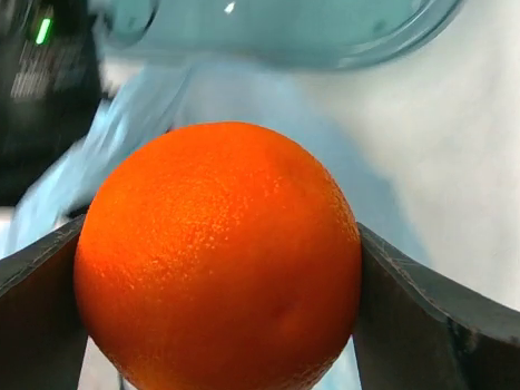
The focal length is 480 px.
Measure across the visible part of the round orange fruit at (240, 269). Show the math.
Real size ≈ 6.7 cm
Opposite edges: (75, 269), (360, 269)
Size in the image = 360 − 75 = 285 px
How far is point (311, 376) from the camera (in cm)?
10.7
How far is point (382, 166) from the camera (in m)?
0.368
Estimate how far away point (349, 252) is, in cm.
11.2
